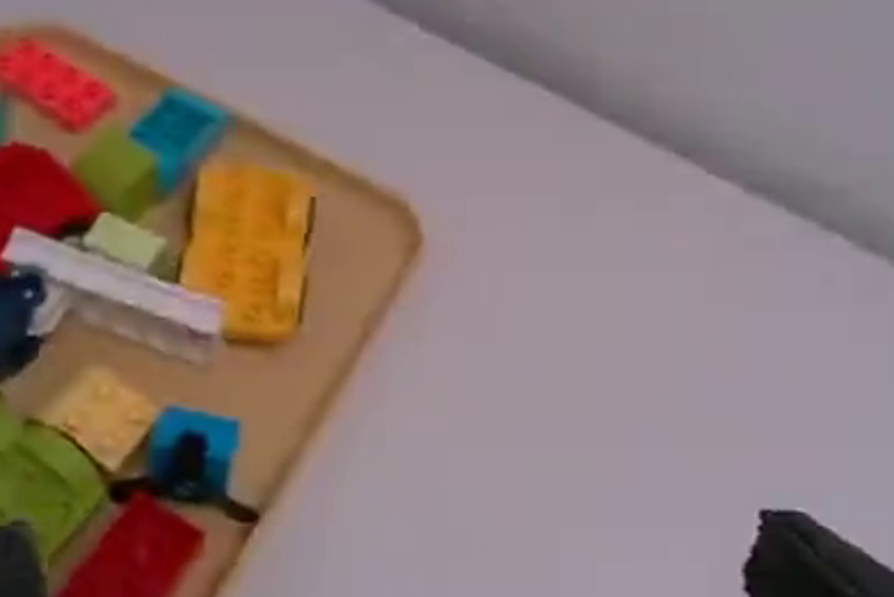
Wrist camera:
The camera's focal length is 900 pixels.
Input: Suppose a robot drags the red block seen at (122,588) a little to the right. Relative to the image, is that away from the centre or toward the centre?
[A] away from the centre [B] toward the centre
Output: B
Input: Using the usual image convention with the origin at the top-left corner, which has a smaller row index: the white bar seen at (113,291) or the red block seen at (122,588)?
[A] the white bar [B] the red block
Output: A
